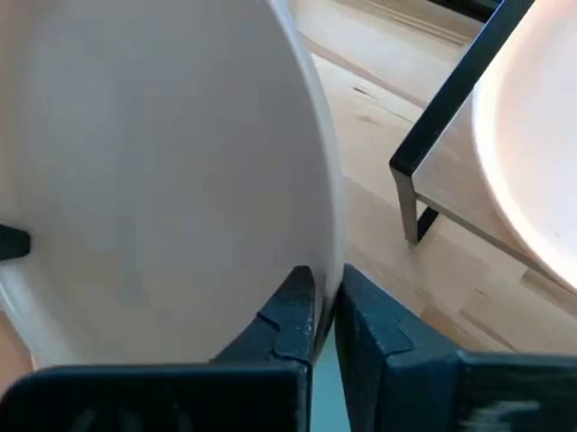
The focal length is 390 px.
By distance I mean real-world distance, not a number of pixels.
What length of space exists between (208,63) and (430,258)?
0.263m

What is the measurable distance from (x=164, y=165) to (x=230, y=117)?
0.036 m

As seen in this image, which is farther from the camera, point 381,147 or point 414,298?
point 381,147

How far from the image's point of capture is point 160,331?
15.1 cm

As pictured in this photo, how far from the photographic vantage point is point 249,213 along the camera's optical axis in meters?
0.121

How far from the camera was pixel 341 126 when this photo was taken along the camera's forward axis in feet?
1.196

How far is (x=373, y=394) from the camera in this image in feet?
0.219

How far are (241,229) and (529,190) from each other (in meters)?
0.136

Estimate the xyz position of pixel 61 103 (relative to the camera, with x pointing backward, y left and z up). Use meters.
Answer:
(-0.153, 0.090, 0.045)

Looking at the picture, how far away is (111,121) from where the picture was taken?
0.145 m

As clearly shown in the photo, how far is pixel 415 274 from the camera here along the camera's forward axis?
322 mm

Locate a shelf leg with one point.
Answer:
[452,83]

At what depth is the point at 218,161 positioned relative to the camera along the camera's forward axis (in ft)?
0.404

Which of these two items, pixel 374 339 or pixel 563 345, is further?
pixel 563 345

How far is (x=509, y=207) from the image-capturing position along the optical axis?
0.581 feet

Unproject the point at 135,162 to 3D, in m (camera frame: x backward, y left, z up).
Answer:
(-0.144, 0.057, 0.020)

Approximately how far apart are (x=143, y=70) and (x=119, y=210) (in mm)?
56

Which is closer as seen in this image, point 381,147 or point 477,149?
point 477,149
